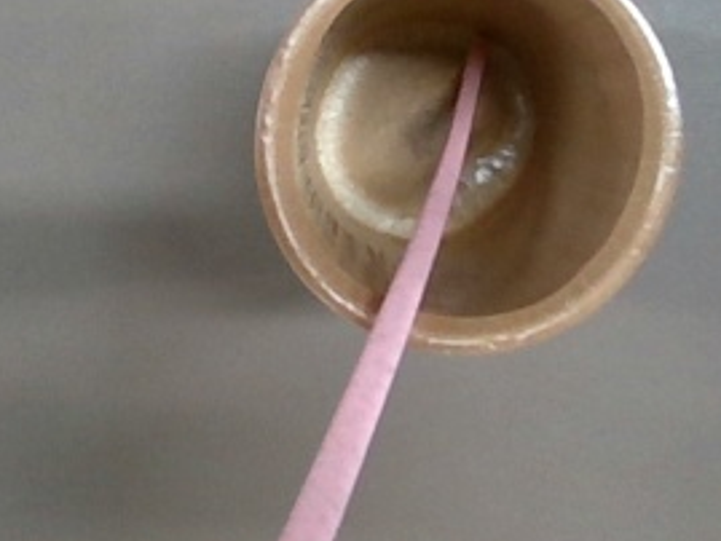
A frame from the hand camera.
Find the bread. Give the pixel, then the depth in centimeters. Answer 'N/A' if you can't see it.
N/A
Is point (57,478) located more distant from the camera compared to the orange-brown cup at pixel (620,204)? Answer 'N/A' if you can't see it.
Yes
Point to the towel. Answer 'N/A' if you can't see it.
N/A
